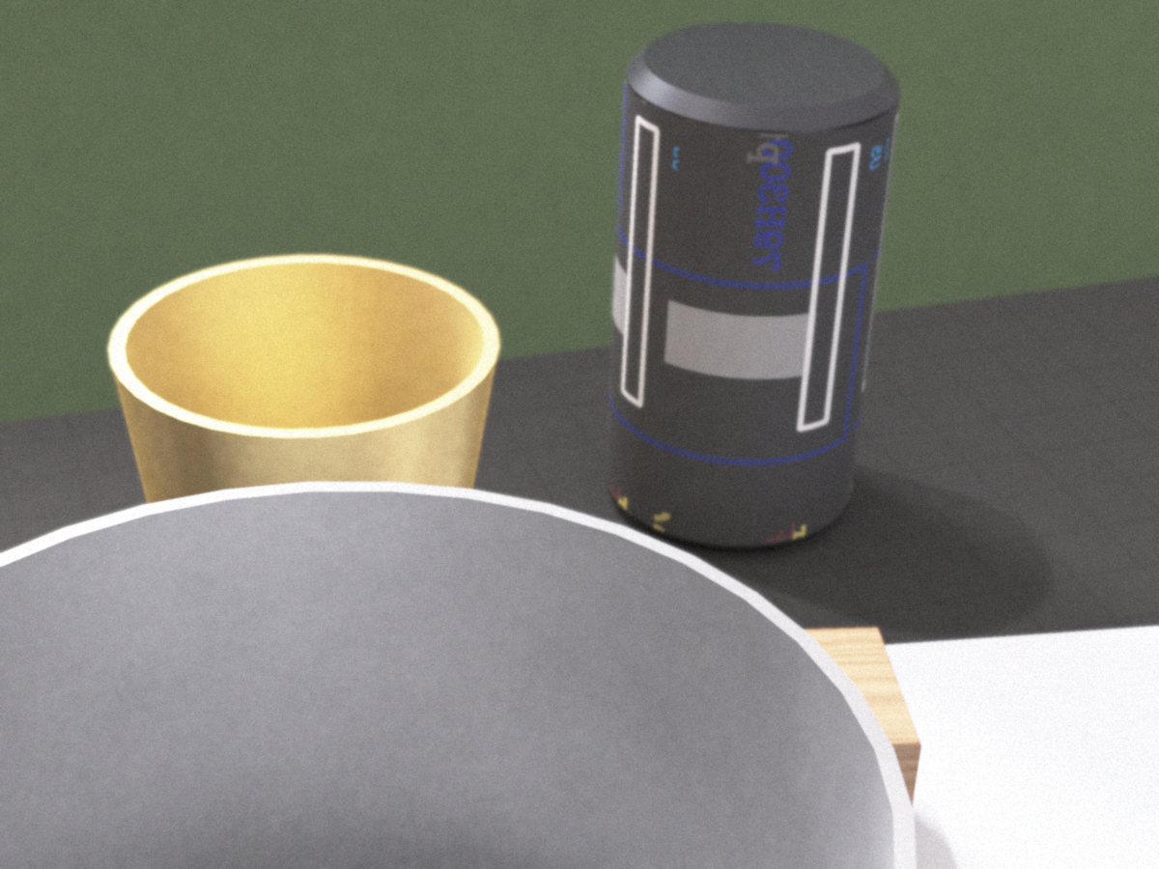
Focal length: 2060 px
The surface at [18, 360] vs the can at [746, 280], which is nearer the lens? The can at [746, 280] is the nearer one.
does the surface at [607, 237] sit closer to the lens than the surface at [829, 829] does
Yes or no? no
Which has more distance from the camera: the surface at [808, 363] or the surface at [345, 436]? Looks like the surface at [808, 363].
